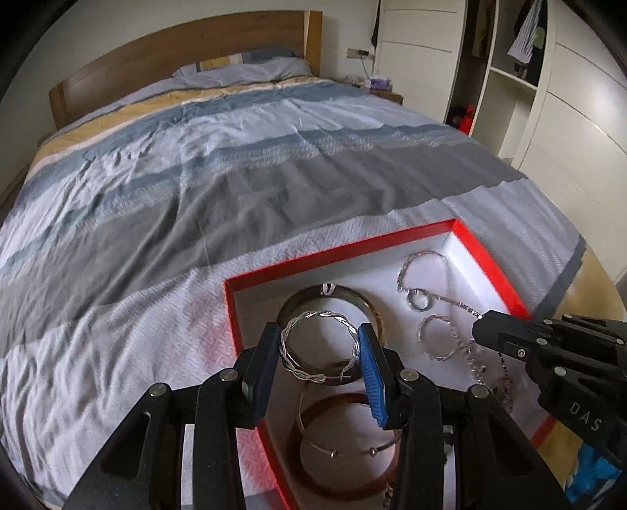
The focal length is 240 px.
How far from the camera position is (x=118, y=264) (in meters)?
0.194

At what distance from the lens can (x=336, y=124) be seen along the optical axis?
0.447 m

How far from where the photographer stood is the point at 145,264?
0.197 metres

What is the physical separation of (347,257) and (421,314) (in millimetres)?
76

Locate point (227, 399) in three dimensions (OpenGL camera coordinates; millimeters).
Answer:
(-30, -43, -67)

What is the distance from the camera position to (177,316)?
0.555 feet

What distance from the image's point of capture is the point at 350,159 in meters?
0.329

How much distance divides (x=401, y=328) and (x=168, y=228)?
0.836ft

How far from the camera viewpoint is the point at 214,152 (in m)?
0.354

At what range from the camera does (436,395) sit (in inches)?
2.54

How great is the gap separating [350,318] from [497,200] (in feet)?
1.017

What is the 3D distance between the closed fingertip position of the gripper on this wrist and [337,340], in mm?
41

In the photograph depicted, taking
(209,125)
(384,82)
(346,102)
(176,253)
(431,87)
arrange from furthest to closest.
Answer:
(384,82) → (431,87) → (346,102) → (209,125) → (176,253)

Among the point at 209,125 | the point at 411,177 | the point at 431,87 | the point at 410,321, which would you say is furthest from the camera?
the point at 431,87

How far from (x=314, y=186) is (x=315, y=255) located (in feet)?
0.459

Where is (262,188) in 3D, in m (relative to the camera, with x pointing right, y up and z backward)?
(-0.068, 0.095, -0.274)

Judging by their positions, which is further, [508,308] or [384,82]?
[384,82]

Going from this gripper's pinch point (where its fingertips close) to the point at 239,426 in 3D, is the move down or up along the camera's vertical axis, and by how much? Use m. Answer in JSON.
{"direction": "down", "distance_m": 0.019}

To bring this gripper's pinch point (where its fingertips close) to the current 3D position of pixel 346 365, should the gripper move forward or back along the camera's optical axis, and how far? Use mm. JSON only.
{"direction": "forward", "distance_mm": 19}

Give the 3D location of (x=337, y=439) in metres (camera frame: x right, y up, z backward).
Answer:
(0.012, -0.106, -0.121)

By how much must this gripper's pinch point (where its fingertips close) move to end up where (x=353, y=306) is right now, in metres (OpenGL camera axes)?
(0.027, 0.005, -0.051)

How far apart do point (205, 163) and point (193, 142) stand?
0.462 ft

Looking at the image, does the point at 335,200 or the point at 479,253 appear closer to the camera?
the point at 479,253

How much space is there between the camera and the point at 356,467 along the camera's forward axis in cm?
10.9

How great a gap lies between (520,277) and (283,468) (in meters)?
0.288

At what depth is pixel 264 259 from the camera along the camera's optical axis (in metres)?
0.206

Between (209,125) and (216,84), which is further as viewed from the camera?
(216,84)
